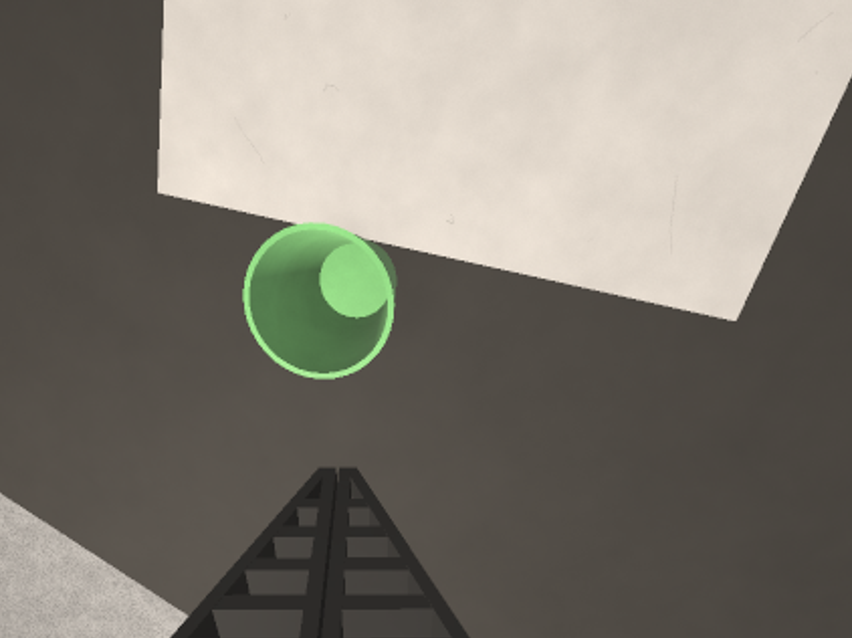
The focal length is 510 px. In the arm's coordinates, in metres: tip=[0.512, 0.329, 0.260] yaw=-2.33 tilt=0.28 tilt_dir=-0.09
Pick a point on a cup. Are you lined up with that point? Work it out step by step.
Cup: at (320, 299)
Going straight down, the gripper lands at: (415, 322)
Offset right in the image ≈ -0.062 m
Offset up in the image ≈ 0.016 m
Image right, in the arm's axes = (cos(yaw), sin(yaw)) = (cos(-2.33), sin(-2.33)) = (-0.688, -0.725)
Image up, in the arm's axes = (-sin(yaw), cos(yaw)) = (0.725, -0.688)
Move = offset right × image right + offset up × image up = -0.062 × (-0.688, -0.725) + 0.016 × (0.725, -0.688) = (0.054, 0.034) m
Goal = tip + move = (0.512, 0.329) + (0.054, 0.034) = (0.566, 0.363) m
Distance to move = √(0.054² + 0.034²) = 0.064 m
Lined up (within 0.02 m)? 0.064 ≥ 0.02, so no
